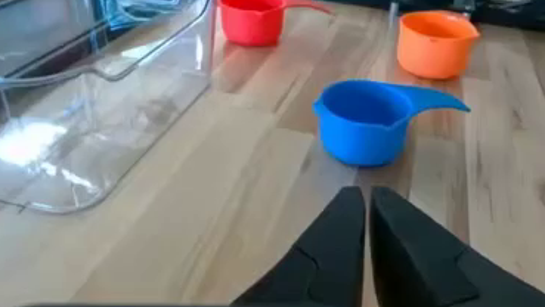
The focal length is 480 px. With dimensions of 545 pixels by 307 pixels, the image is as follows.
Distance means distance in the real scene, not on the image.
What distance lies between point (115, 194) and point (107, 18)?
0.870 ft

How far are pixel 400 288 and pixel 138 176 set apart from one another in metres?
0.323

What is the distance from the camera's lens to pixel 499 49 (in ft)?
1.966

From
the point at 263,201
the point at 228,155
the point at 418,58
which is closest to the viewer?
the point at 263,201

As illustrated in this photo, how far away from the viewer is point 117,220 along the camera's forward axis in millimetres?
338

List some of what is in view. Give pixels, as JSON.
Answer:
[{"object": "blue cup", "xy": [367, 121]}]

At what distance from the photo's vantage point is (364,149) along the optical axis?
1.213 ft

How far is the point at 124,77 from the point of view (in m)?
0.343

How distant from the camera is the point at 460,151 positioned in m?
0.408

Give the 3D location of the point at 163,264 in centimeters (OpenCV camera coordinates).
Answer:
(-6.6, 6.8, 30.7)

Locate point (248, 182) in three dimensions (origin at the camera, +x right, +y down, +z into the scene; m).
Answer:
(-0.017, 0.022, 0.372)

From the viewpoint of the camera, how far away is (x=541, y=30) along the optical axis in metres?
0.662

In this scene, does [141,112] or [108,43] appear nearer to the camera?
[141,112]

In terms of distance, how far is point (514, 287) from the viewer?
6.1 cm

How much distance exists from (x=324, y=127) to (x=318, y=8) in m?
0.378

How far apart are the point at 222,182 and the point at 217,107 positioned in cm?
11.5

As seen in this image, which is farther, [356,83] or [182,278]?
[356,83]

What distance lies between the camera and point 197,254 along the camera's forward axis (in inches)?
12.35
